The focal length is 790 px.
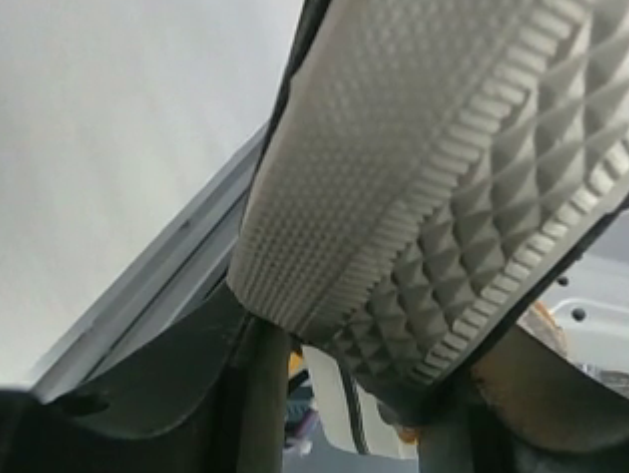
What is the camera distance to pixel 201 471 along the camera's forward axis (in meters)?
0.064

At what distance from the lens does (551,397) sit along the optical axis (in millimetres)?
76

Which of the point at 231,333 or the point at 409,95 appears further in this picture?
the point at 231,333

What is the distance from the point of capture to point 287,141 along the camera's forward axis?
8.4cm

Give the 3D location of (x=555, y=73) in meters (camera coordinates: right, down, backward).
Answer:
(0.022, -0.015, -0.068)

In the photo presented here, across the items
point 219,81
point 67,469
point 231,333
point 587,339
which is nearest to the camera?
point 67,469

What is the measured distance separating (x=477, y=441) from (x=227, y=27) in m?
0.456

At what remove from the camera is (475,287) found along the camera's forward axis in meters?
0.083

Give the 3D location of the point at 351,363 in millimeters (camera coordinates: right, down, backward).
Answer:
(5, 15, -97)

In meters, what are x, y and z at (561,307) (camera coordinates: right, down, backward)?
(0.130, 0.037, -0.411)

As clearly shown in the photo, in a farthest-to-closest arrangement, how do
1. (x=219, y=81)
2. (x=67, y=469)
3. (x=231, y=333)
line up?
(x=219, y=81) → (x=231, y=333) → (x=67, y=469)

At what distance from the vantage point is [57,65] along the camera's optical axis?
355 millimetres

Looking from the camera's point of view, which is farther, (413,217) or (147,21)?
(147,21)

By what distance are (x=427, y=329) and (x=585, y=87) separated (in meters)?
0.034

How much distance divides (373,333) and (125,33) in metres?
0.344

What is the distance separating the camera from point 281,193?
0.088 metres

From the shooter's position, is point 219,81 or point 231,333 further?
point 219,81

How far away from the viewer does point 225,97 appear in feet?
1.596

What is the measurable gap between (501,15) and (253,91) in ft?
1.519

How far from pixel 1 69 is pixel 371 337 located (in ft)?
0.925

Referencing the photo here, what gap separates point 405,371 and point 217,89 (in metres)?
0.403

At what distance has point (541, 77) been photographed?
2.70 inches

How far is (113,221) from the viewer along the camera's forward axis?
0.387 metres
